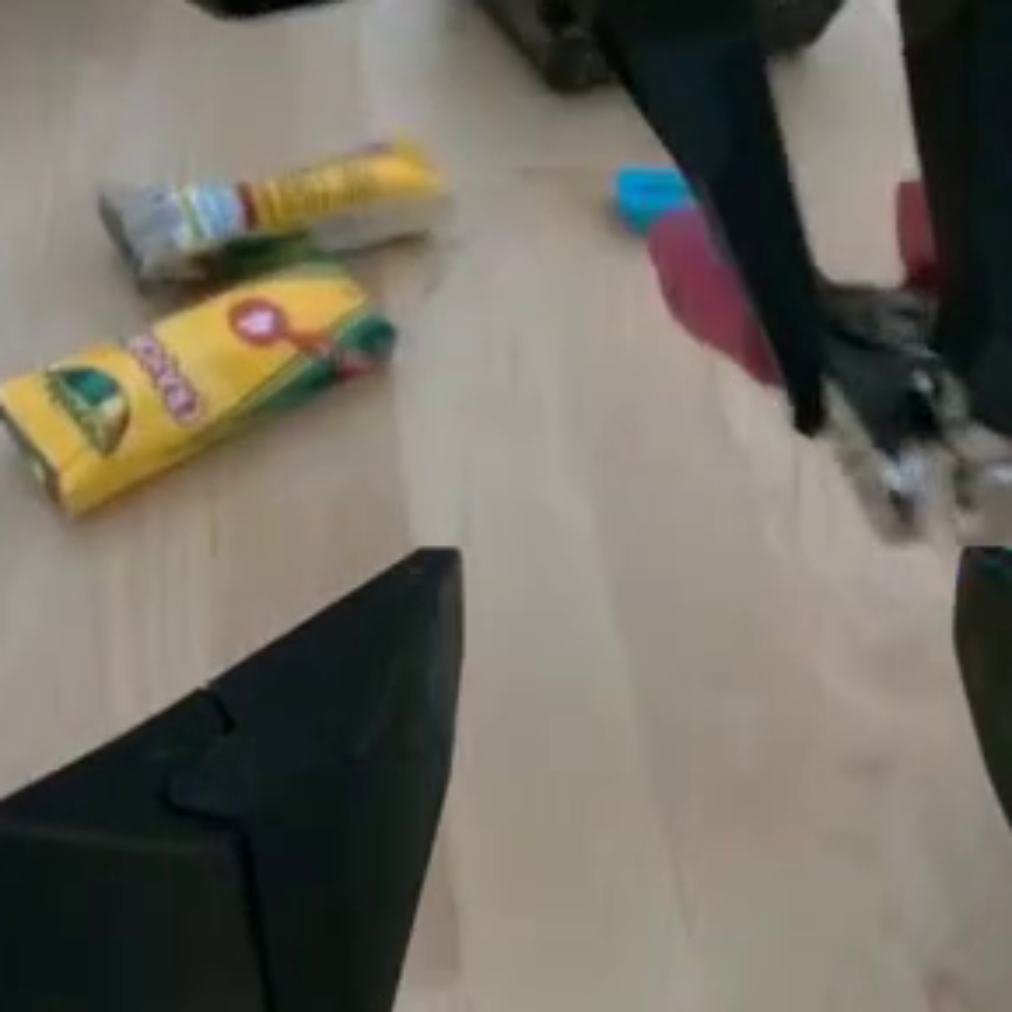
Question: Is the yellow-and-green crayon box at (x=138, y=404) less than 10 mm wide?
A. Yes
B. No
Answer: B

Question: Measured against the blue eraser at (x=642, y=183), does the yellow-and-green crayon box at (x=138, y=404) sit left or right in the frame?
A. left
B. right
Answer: A

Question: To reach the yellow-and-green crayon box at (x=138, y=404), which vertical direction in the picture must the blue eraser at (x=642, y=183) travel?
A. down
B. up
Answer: A

